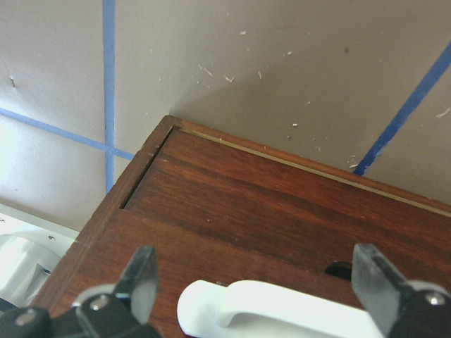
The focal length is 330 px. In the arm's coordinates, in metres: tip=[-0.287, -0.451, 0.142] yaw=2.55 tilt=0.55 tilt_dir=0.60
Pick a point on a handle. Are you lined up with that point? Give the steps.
Handle: at (282, 306)
Where the gripper would land: (288, 101)
Error right in the picture ≈ 0.018 m
Error up in the picture ≈ -0.034 m
Picture right, in the arm's axes = (cos(yaw), sin(yaw)) = (cos(2.55), sin(2.55)) = (-0.830, 0.558)
Picture up, in the arm's axes = (-sin(yaw), cos(yaw)) = (-0.558, -0.830)
Move = error right · picture right + error up · picture up = 0.018 · (-0.830, 0.558) + (-0.034) · (-0.558, -0.830) = (0.004, 0.038) m
Goal = tip + move = (-0.287, -0.451) + (0.004, 0.038) = (-0.283, -0.413) m
Distance to move = √(0.004² + 0.038²) = 0.038 m
Lined up (within 0.02 m)? 0.038 ≥ 0.02, so no
